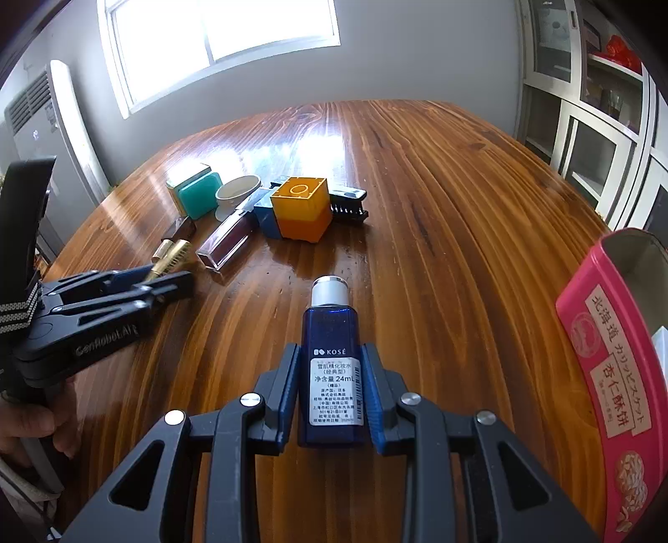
Prompt: Do you have the dark blue little bottle in sight? Write 1 for yes and 0 for no.
Response: 1

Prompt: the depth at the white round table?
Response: No white round table in this image.

Prompt: Could you estimate how far the point at column 480, row 376 is from the camera?
Response: 113 mm.

Prompt: depth from camera for the point at column 429, row 188
Response: 233 mm.

